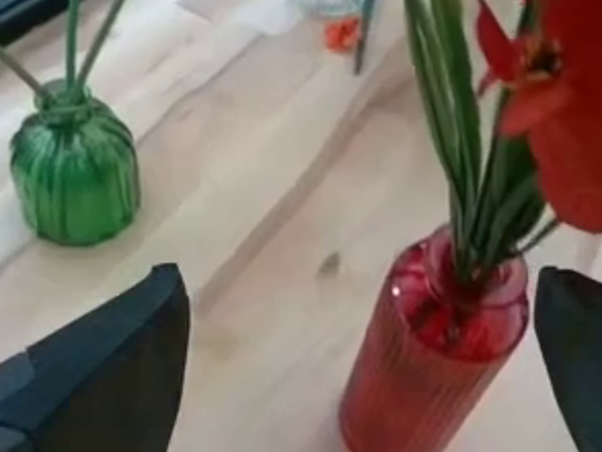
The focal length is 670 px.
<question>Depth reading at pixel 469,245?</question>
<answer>Approx. 19.6 cm</answer>
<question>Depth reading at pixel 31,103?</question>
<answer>Approx. 42.1 cm</answer>
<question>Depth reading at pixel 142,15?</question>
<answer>Approx. 48.9 cm</answer>
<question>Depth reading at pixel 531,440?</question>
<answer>Approx. 32.3 cm</answer>
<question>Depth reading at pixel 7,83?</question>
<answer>Approx. 43.1 cm</answer>
